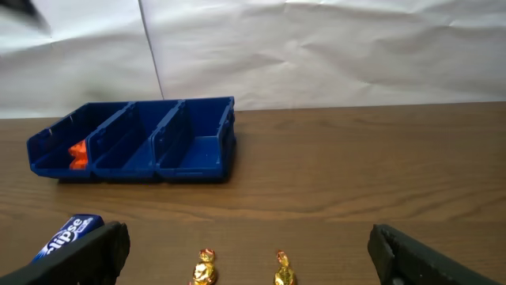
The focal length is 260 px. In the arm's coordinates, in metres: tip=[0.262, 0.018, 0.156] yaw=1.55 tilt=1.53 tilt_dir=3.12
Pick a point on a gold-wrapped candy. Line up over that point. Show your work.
Gold-wrapped candy: at (287, 272)
Going straight down, the gripper lands: below the image
Error right in the image ≈ 0.020 m
Error up in the image ≈ 0.076 m
Image right, in the arm's axes = (cos(yaw), sin(yaw)) = (cos(1.55), sin(1.55)) = (0.021, 1.000)
Image up, in the arm's axes = (-sin(yaw), cos(yaw)) = (-1.000, 0.021)
Move = error right * image right + error up * image up = 0.020 * (0.021, 1.000) + 0.076 * (-1.000, 0.021) = (-0.076, 0.022) m
Goal = tip + move = (0.262, 0.018) + (-0.076, 0.022) = (0.186, 0.040) m
Length of the move = sqrt((-0.076)^2 + 0.022^2) = 0.079 m
Lined up before moving (within 0.02 m)? 0.079 >= 0.02, so no
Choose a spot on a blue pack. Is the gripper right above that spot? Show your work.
Blue pack: at (83, 222)
Going straight down, the gripper lands: below the image
Error right in the image ≈ -0.211 m
Error up in the image ≈ 0.139 m
Image right, in the arm's axes = (cos(yaw), sin(yaw)) = (cos(1.55), sin(1.55)) = (0.021, 1.000)
Image up, in the arm's axes = (-sin(yaw), cos(yaw)) = (-1.000, 0.021)
Move = error right * image right + error up * image up = -0.211 * (0.021, 1.000) + 0.139 * (-1.000, 0.021) = (-0.143, -0.208) m
Goal = tip + move = (0.262, 0.018) + (-0.143, -0.208) = (0.119, -0.190) m
Length of the move = sqrt((-0.143)^2 + (-0.208)^2) = 0.252 m
Lined up (within 0.02 m)? 0.252 >= 0.02, so no
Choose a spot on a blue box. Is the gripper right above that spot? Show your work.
Blue box: at (166, 138)
Going straight down, the gripper lands: below the image
Error right in the image ≈ -0.138 m
Error up in the image ≈ 0.259 m
Image right, in the arm's axes = (cos(yaw), sin(yaw)) = (cos(1.55), sin(1.55)) = (0.021, 1.000)
Image up, in the arm's axes = (-sin(yaw), cos(yaw)) = (-1.000, 0.021)
Move = error right * image right + error up * image up = -0.138 * (0.021, 1.000) + 0.259 * (-1.000, 0.021) = (-0.262, -0.133) m
Goal = tip + move = (0.262, 0.018) + (-0.262, -0.133) = (0.000, -0.115) m
Length of the move = sqrt((-0.262)^2 + (-0.133)^2) = 0.294 m
Lined up (within 0.02 m)? 0.294 >= 0.02, so no
